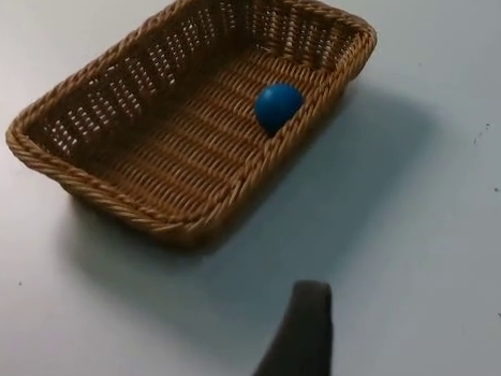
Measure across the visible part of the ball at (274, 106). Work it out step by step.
Real span ~ 4.3 cm
Edges: (258, 123), (294, 87)
Span in the image = sqrt((294 - 258)**2 + (123 - 87)**2) = 51 px
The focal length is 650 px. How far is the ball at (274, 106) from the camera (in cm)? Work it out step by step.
Distance = focal length * real span / span in the image = 650 * 4.3 / 51 = 54.8 cm
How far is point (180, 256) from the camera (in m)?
0.493
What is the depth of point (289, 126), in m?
0.504
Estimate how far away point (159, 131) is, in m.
0.576
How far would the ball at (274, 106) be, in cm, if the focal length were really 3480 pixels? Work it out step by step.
Distance = focal length * real span / span in the image = 3480 * 4.3 / 51 = 293.4 cm
